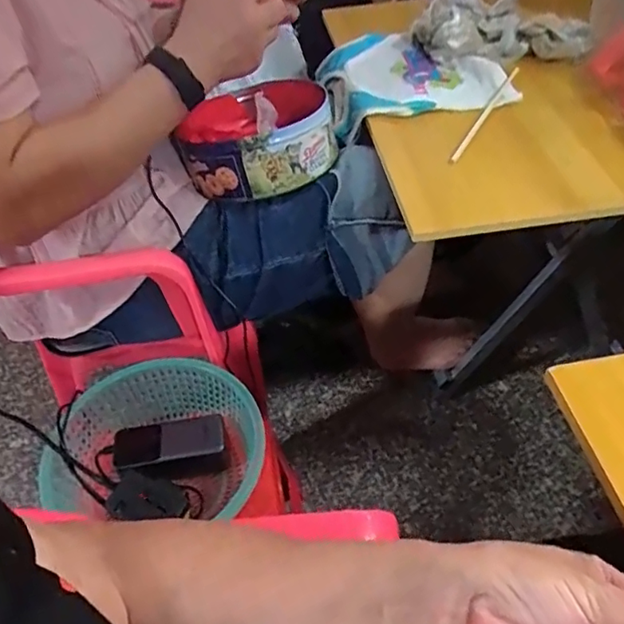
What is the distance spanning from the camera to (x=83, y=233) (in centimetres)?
65.3

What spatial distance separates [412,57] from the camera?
32.56 inches

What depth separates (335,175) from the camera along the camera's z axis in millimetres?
656

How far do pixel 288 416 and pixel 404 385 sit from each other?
23.3 centimetres

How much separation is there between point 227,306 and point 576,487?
65.9 centimetres

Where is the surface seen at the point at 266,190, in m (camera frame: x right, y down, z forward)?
(-0.053, -0.143, 0.661)

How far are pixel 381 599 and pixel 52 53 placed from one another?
557 millimetres

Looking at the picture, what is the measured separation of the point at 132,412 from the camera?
70.0 centimetres

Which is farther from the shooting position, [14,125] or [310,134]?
[310,134]

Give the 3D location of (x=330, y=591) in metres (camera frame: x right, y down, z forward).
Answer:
(0.010, 0.151, 0.304)

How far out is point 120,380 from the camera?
69.5 centimetres

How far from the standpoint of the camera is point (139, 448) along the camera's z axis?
680mm

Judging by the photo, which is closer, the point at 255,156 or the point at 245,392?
the point at 255,156

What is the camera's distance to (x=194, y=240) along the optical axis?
66.9cm

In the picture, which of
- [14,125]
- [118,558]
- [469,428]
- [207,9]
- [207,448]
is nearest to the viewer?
[118,558]

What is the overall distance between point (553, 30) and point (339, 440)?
0.728 metres

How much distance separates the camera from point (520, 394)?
105.5cm

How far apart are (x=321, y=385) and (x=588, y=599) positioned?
84.7 cm

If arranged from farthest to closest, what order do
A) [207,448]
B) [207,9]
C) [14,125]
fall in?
1. [207,448]
2. [207,9]
3. [14,125]

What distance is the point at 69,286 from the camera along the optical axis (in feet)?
2.044

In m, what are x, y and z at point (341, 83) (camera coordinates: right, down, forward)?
(0.041, -0.312, 0.770)

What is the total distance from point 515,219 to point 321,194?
0.717ft

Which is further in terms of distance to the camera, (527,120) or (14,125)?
(527,120)
